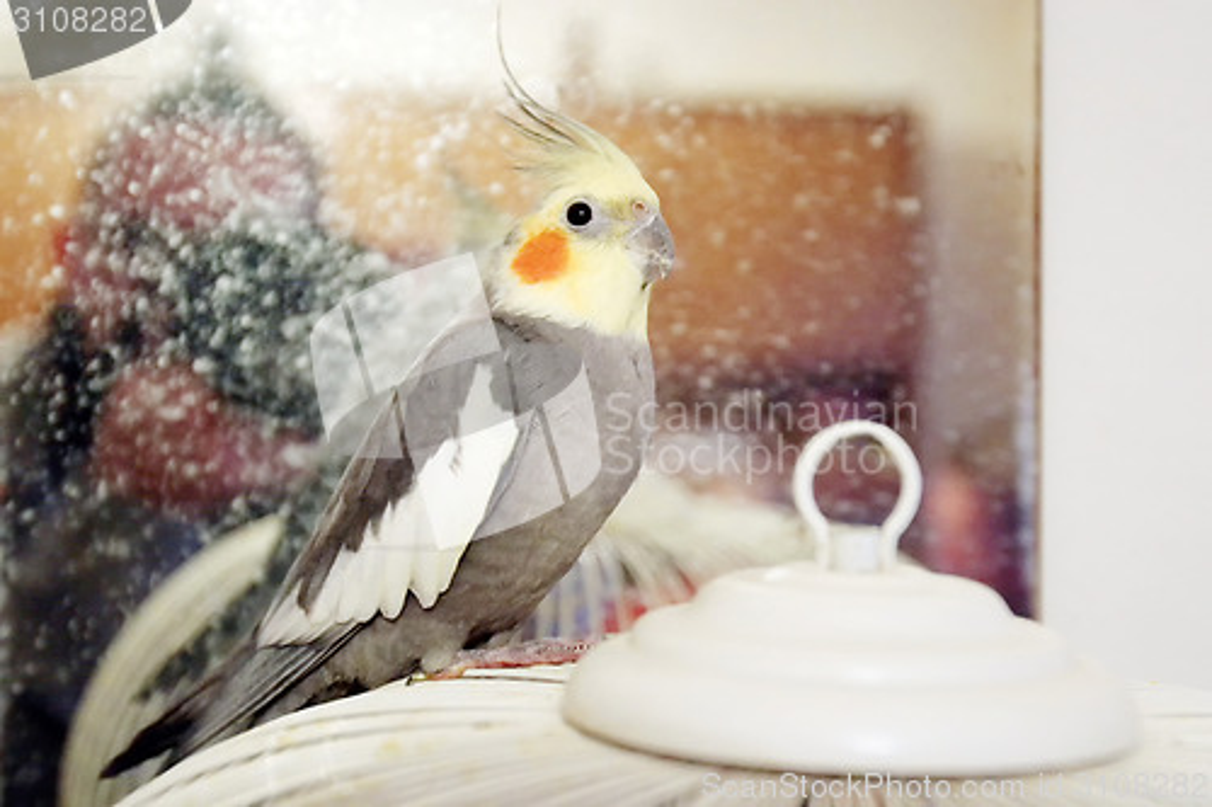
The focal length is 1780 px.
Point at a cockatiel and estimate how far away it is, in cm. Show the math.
Location: (469, 456)
Edge pixels: (119, 771), (653, 195)
Size in pixels = √((653 - 119)² + (771 - 195)²) = 785 px
Physical size ≈ 21.0 cm
Depth = focal length × physical size / size in pixels = 1780 × 21.0 / 785 = 47.6 cm
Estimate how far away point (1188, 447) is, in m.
0.529
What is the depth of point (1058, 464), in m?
0.521
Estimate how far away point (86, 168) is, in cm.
47.5
